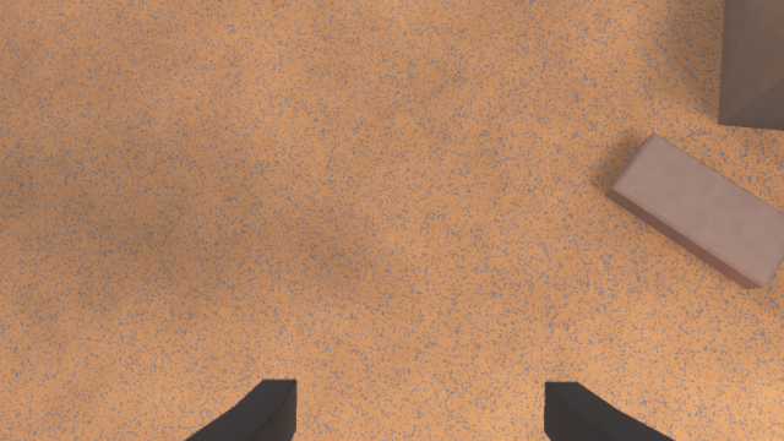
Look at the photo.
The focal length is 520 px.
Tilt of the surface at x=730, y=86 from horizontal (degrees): 90
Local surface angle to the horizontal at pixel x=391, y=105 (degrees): 0
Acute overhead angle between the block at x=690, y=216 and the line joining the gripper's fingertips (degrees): 37
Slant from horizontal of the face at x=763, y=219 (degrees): 0
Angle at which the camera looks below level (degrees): 78
